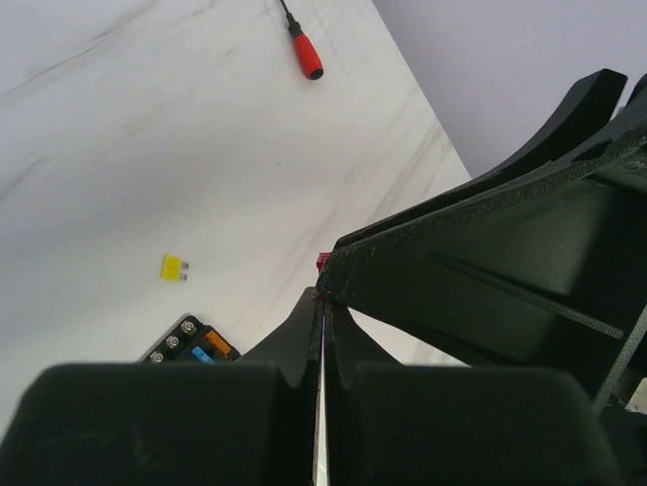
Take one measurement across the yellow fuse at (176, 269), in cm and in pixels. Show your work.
Real size ≈ 2.0 cm
Endpoints: (161, 266), (186, 271)
Apparent size = √((186 - 161)² + (271 - 266)²) = 25 px
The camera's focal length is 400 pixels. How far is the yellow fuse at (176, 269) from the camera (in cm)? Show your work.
Distance = focal length × real size / apparent size = 400 × 2.0 / 25 = 32.0 cm
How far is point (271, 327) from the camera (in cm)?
33.8
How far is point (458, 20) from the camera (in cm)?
61.6
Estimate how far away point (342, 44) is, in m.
0.566
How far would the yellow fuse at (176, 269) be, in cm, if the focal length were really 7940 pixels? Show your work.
Distance = focal length × real size / apparent size = 7940 × 2.0 / 25 = 635.2 cm
